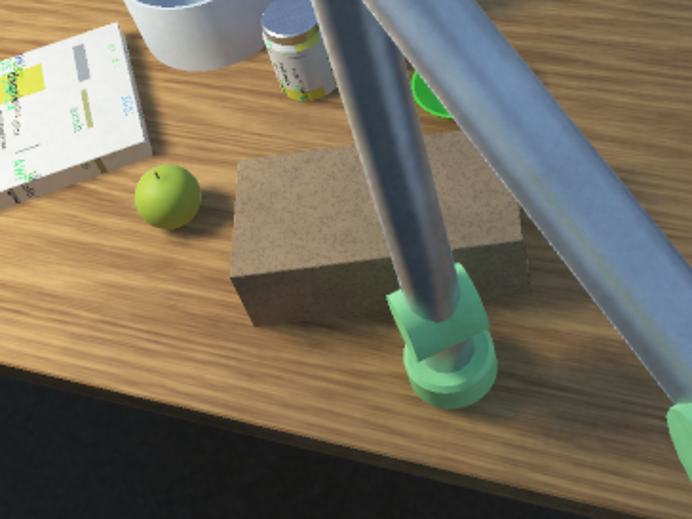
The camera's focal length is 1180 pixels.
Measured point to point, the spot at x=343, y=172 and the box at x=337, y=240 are 74 millimetres apart.
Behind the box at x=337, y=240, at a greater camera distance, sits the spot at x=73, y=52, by 291 millimetres.
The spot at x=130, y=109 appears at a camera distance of 1230 millimetres.
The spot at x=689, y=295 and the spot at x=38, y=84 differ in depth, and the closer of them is the spot at x=689, y=295.
